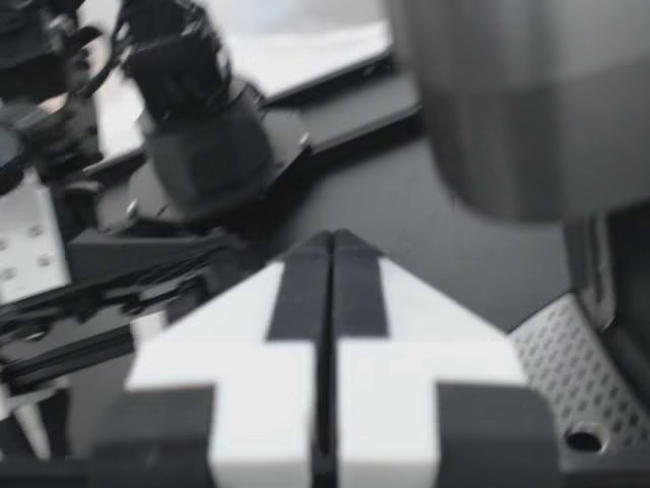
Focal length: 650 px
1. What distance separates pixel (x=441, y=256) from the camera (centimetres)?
50.7 centimetres
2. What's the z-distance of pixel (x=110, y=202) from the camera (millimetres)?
757 millimetres
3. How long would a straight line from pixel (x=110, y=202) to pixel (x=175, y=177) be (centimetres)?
16.4 centimetres
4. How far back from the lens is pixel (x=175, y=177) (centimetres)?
63.2 centimetres
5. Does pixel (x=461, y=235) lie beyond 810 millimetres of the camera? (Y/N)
N
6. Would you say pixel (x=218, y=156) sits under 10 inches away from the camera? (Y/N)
N
